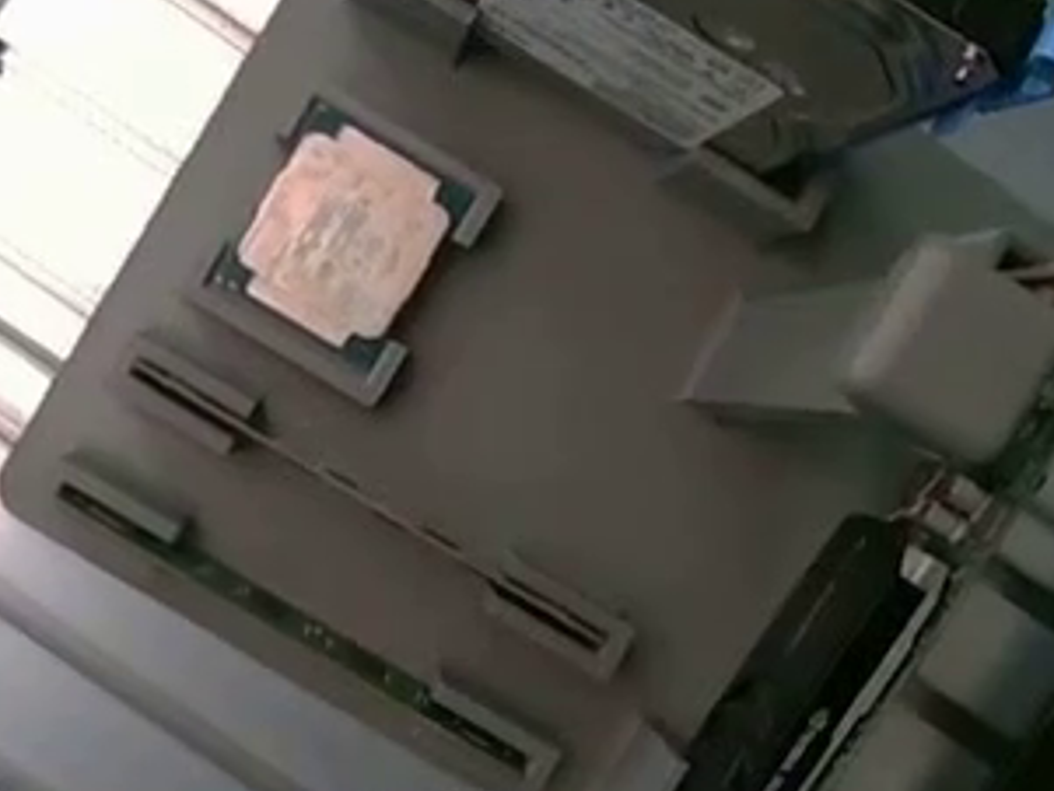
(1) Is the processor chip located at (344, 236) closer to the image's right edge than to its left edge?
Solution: no
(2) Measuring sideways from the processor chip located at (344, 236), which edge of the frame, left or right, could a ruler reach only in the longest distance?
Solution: right
